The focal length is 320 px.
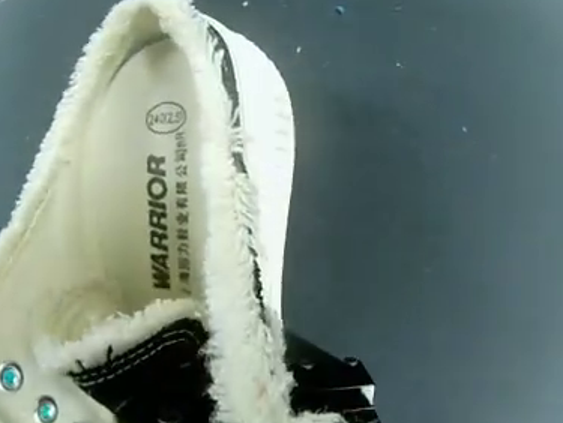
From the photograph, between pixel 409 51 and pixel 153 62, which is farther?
pixel 409 51

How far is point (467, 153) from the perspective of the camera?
0.472ft

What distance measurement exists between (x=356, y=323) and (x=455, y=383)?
0.083 metres

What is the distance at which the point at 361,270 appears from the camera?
0.155 metres

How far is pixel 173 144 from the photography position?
9.6 cm

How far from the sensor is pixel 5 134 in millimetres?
177

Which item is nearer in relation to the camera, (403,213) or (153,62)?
(153,62)

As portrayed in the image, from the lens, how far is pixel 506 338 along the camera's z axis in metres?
0.147

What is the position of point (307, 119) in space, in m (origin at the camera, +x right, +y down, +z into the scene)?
(0.013, -0.045, 0.152)

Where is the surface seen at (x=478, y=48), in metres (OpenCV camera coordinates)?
(0.113, -0.093, 0.138)

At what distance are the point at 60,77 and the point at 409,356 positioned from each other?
286mm

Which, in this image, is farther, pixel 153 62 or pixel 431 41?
pixel 431 41

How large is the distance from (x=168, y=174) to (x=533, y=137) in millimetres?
190

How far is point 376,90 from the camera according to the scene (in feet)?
0.483

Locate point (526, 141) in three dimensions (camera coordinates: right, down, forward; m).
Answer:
(0.140, -0.041, 0.139)

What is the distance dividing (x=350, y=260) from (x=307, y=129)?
0.068 m

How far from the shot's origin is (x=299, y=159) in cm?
15.3

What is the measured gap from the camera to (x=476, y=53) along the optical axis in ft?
0.454

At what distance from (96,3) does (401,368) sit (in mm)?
310

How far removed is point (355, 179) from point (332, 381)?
9.9 cm

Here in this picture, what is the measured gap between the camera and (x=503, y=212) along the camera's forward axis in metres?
0.144
